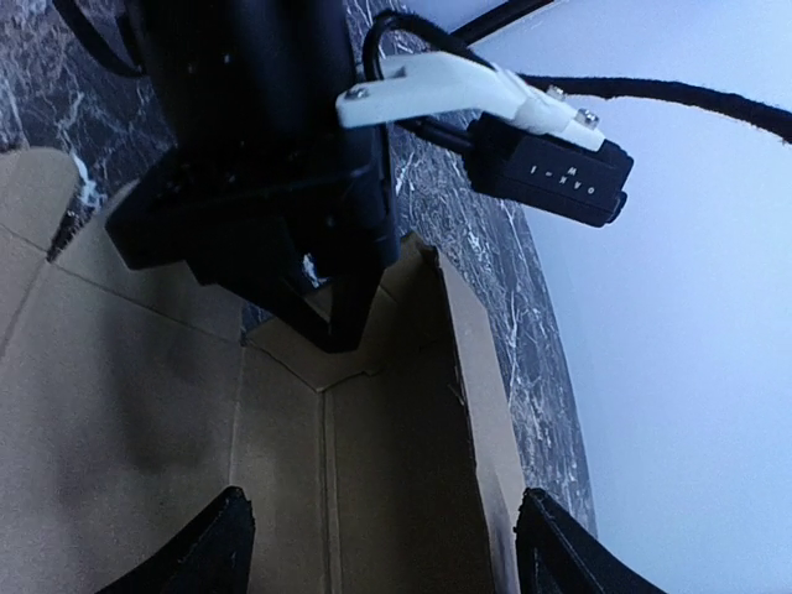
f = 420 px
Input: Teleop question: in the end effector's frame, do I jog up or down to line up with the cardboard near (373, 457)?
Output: down
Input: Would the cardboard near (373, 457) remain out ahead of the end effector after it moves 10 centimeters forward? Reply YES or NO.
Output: NO
